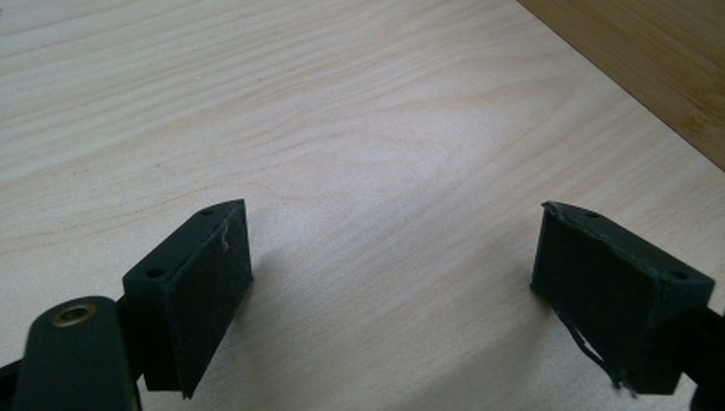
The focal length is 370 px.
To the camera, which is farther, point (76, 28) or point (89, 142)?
point (76, 28)

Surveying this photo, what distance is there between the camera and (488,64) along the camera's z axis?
141 millimetres

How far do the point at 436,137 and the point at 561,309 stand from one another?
0.065 metres

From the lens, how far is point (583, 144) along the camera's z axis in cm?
12.3

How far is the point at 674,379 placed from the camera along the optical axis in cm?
6.2

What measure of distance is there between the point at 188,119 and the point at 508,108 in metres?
0.112

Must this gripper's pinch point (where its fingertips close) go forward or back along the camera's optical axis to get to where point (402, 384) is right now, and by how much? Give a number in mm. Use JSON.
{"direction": "back", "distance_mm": 24}

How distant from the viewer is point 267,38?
0.148 metres

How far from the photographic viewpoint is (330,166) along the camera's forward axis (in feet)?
0.391

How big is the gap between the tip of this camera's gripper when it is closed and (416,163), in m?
0.023

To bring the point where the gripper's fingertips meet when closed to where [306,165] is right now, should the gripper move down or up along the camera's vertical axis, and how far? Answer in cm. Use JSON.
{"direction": "up", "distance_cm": 2.0}

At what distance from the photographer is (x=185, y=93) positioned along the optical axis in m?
0.135

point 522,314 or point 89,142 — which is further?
point 89,142

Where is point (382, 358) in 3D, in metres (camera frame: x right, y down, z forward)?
(0.005, 0.038, 0.092)

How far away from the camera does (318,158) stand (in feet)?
0.397

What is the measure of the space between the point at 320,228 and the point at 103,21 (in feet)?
0.444

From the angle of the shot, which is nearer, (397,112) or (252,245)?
(252,245)

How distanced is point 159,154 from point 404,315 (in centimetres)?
9.3

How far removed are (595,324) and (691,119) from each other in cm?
9.1

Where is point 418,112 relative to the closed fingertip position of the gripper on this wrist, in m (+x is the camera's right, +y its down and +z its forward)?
(0.010, -0.040, 0.016)

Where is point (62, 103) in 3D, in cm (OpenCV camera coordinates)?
(-10.8, -3.7, 13.3)

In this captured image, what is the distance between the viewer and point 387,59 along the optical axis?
5.60 inches

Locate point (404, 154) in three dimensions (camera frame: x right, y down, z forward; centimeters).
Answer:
(1.4, -1.6, 12.1)

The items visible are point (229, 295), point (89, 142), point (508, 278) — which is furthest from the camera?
point (89, 142)

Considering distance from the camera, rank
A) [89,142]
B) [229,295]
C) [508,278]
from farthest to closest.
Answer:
[89,142]
[508,278]
[229,295]

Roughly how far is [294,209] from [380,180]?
0.028m

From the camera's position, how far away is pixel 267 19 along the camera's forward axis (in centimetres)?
15.4
